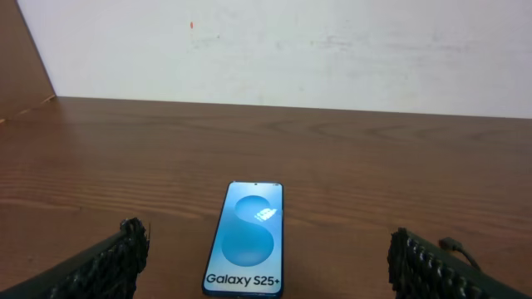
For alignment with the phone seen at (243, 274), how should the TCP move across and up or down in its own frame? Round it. You'd move 0.02 m to the left and 0.15 m down.
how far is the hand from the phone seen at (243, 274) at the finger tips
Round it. 0.18 m, roughly.
